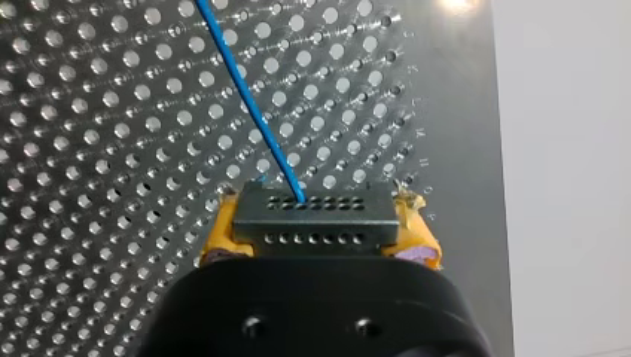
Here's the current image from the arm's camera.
Okay, how far behind the black connector at (313, 203) does the perforated table at (91, 149) sit?
[A] 19 in
[B] 6 in
[C] 34 in
[D] 11 in

B

Is the camera more than 4.8 in away from the spot at pixel (404, 122)?
[A] No
[B] Yes

B

Do you think the spot at pixel (497, 335) or the spot at pixel (18, 194) is closer to the camera?
[A] the spot at pixel (18, 194)
[B] the spot at pixel (497, 335)

A

